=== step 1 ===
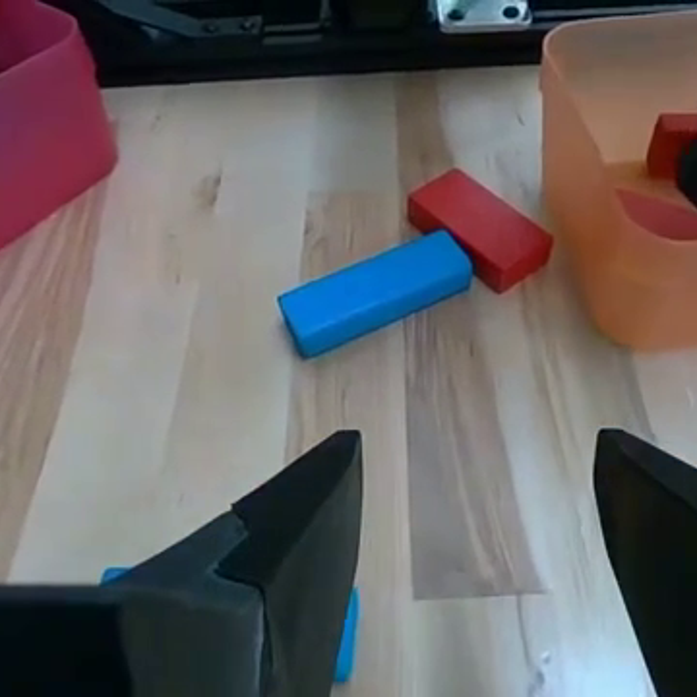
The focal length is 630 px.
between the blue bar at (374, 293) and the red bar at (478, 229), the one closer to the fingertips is the blue bar.
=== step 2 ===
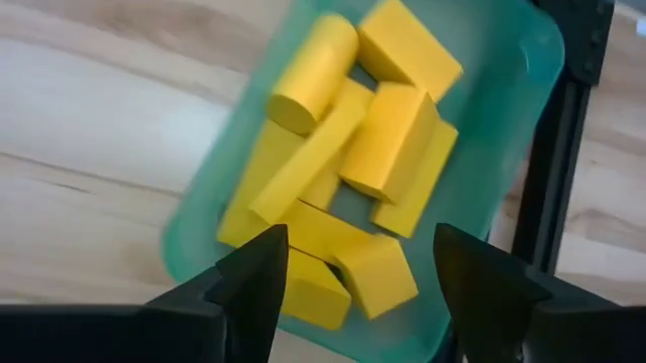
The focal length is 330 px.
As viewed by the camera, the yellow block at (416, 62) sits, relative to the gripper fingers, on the right.
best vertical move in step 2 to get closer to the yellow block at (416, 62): up
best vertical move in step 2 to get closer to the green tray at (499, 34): up
